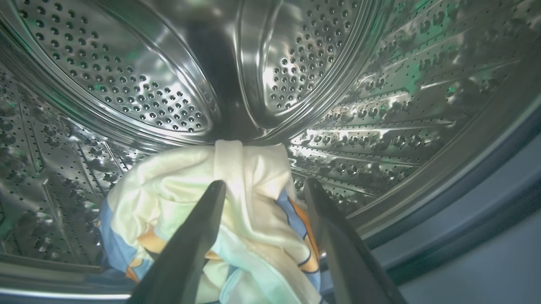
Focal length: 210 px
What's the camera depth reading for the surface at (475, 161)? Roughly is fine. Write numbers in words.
Ten centimetres.
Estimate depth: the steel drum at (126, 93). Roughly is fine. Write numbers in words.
Thirty-two centimetres.
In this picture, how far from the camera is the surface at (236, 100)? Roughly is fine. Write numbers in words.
Thirty-five centimetres.
